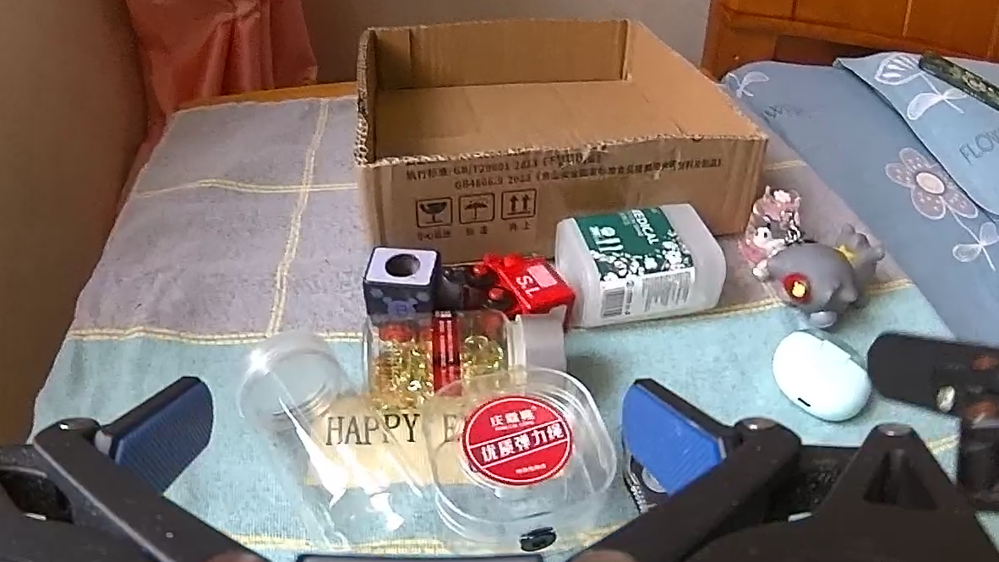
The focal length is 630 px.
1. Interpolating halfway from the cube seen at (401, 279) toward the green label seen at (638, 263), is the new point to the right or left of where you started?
right
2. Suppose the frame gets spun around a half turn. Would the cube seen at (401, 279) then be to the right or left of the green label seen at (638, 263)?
right
